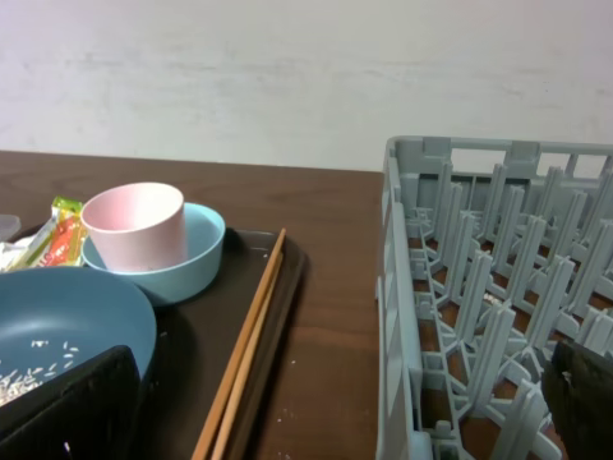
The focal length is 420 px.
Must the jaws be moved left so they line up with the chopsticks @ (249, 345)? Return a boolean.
True

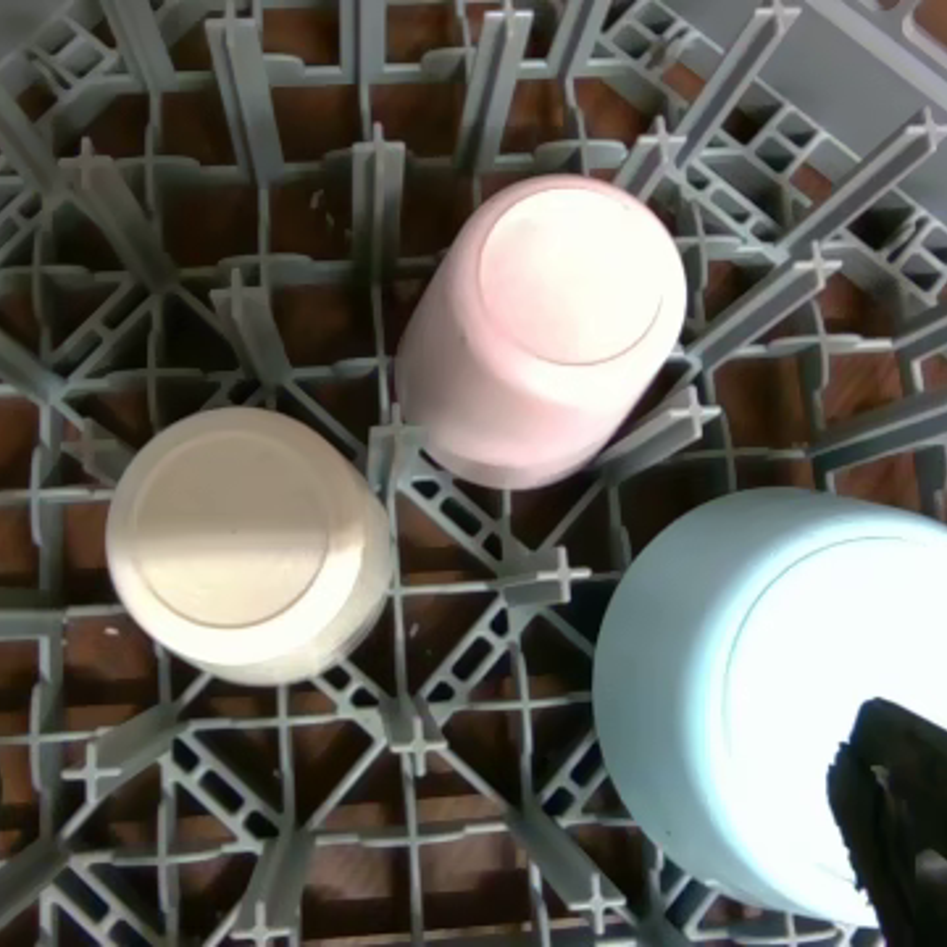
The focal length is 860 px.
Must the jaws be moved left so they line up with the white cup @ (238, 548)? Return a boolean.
True

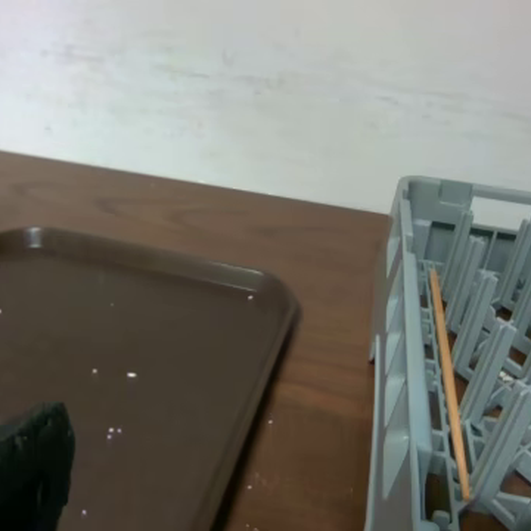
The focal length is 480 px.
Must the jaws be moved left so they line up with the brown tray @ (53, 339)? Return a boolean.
True

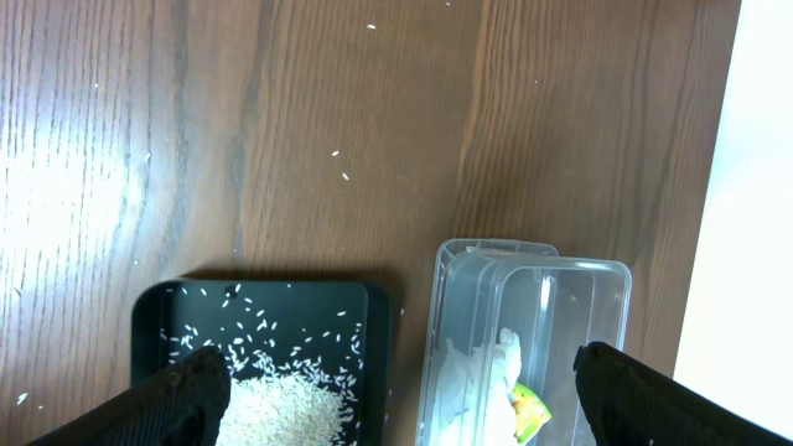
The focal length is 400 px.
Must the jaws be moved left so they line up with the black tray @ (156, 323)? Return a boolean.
True

